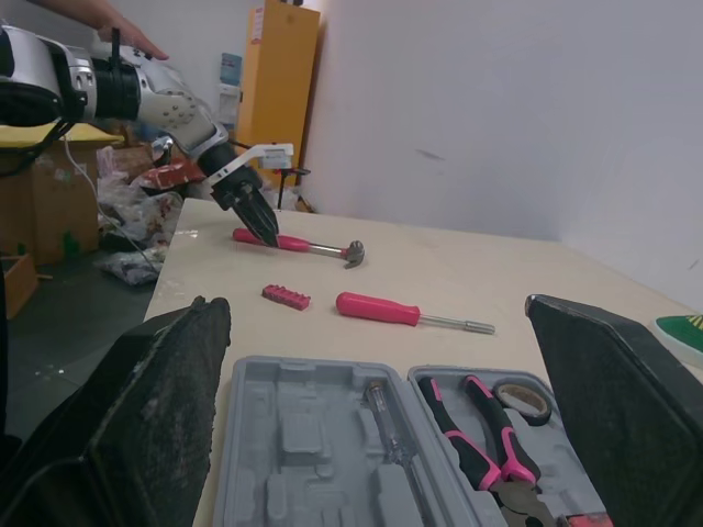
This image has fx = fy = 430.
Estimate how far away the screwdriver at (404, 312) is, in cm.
46.0
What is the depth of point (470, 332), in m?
0.46
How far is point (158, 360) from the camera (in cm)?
6.5
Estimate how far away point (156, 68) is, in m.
0.43
